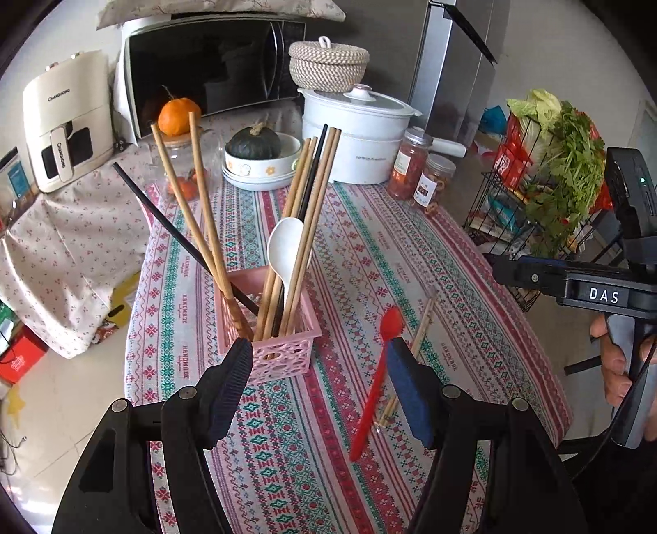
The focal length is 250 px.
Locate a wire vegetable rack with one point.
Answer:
(542, 177)

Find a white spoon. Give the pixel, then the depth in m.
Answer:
(283, 247), 0.192 m

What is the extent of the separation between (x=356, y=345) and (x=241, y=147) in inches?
14.96

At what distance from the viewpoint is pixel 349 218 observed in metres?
0.44

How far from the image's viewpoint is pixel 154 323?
0.874 feet

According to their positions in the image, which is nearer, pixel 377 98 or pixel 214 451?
pixel 214 451

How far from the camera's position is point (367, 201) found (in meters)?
0.48

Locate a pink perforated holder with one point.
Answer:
(283, 362)

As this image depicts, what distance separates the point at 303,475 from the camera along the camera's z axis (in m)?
0.19

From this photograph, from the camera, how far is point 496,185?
18.17 inches

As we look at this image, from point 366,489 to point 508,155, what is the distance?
2.150 ft

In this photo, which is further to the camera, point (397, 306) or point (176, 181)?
point (397, 306)

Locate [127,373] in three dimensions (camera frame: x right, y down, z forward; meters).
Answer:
(-0.232, 0.115, 0.219)

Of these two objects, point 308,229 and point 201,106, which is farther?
point 201,106

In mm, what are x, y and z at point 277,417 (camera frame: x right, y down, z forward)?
(-44, 142, 223)

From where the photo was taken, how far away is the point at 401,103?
1.455ft

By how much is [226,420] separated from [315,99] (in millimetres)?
486

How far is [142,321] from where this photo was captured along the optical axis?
26.4 cm

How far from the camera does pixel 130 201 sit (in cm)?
45.7

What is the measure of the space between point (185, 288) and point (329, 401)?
0.756 ft
